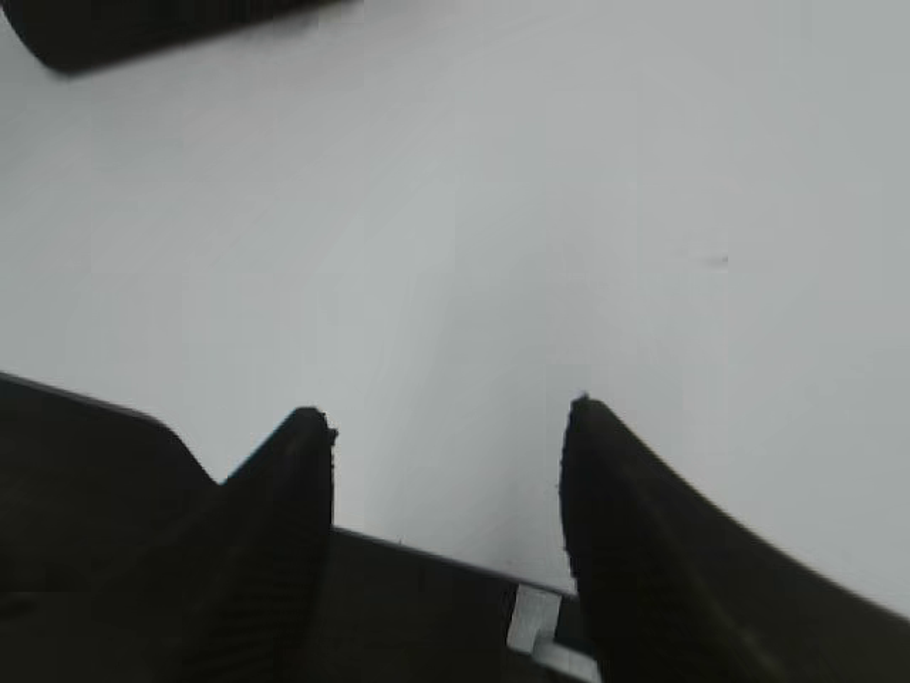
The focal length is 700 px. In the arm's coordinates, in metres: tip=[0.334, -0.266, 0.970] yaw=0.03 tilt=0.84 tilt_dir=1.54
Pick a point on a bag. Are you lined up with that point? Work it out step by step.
Bag: at (144, 30)
Where the gripper would land if it went straight down: (412, 557)
Offset right in the picture ≈ -0.140 m
Offset up in the picture ≈ 0.255 m
Picture right, in the arm's axes = (cos(yaw), sin(yaw)) = (cos(0.03), sin(0.03)) = (1.000, 0.030)
Picture up, in the arm's axes = (-sin(yaw), cos(yaw)) = (-0.030, 1.000)
Move = offset right × picture right + offset up × picture up = -0.140 × (1.000, 0.030) + 0.255 × (-0.030, 1.000) = (-0.148, 0.251) m
New position = tip + move = (0.334, -0.266) + (-0.148, 0.251) = (0.186, -0.015) m
Length of the move = √((-0.148)² + 0.251²) = 0.291 m
Lined up (within 0.02 m)? 0.291 ≥ 0.02, so no
